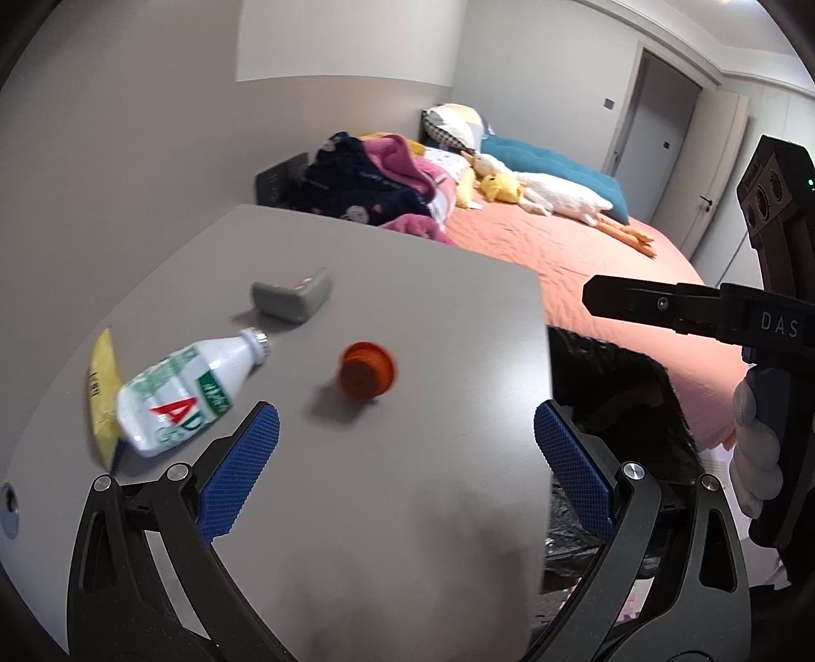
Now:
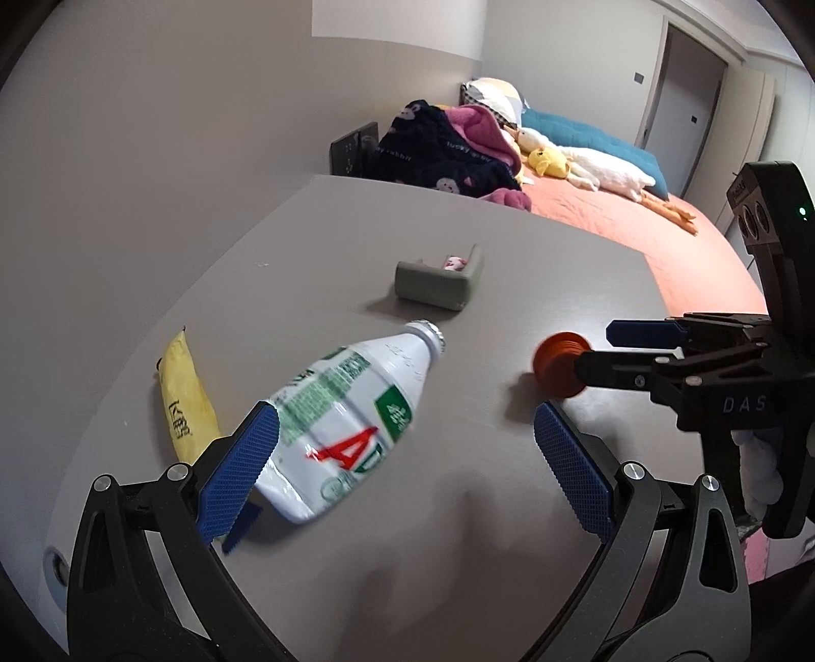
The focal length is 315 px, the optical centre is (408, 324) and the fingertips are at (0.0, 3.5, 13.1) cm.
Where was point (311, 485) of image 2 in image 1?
[151, 430]
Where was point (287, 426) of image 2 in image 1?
[144, 389]
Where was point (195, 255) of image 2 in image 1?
[128, 272]
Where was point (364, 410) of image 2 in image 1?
[190, 385]
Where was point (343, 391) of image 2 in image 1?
[179, 370]
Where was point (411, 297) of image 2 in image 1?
[267, 311]
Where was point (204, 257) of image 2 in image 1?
[135, 273]
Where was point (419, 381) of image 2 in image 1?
[236, 372]
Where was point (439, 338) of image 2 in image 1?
[260, 342]
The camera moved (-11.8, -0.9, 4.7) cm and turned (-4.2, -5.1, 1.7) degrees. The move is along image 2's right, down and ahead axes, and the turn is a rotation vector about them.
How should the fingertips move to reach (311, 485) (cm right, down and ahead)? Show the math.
Match in image 1: (151, 430)
Lens distortion: too large to triangulate
Estimated depth ≈ 13.0 cm
Right of the camera ≈ -4.6 cm
Down from the camera ≈ 7.6 cm
From the fingertips = (right, down, depth) − fingertips = (-4.6, 7.6, 13.0) − (0.0, 3.5, 13.1) = (-4.6, 4.1, -0.1) cm
Would closing now pinch that exact spot? no
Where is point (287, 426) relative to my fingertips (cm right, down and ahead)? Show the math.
Match in image 1: (144, 389)
Lens distortion: too large to triangulate
Estimated depth ≈ 14.1 cm
Right of the camera ≈ -6.0 cm
Down from the camera ≈ 5.0 cm
From the fingertips = (right, down, depth) − fingertips = (-6.0, 5.0, 14.1) − (0.0, 3.5, 13.1) = (-6.0, 1.5, 1.0) cm
Would closing now pinch that exact spot? no
